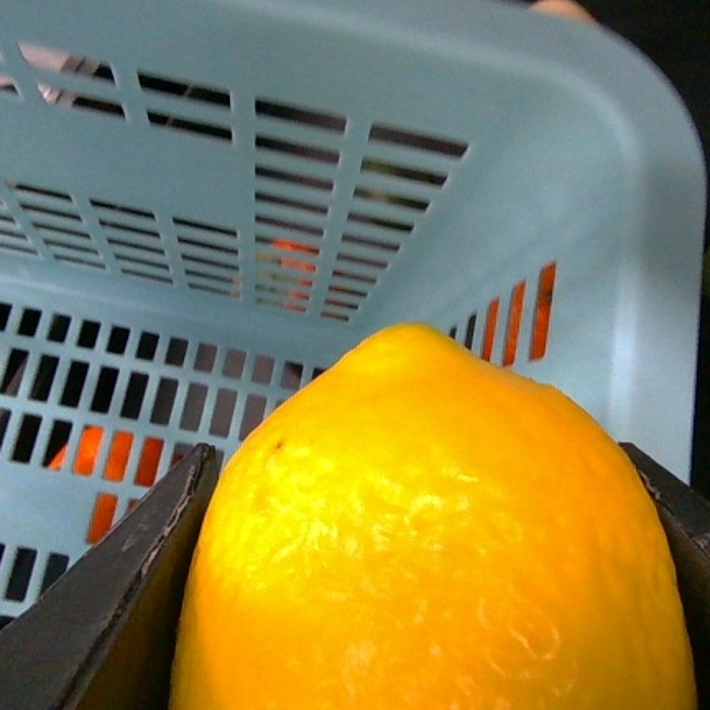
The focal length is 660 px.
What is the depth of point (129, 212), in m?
0.235
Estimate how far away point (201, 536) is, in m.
0.082
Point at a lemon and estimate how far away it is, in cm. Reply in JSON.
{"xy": [429, 536], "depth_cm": 6.6}
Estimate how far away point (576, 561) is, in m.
0.066
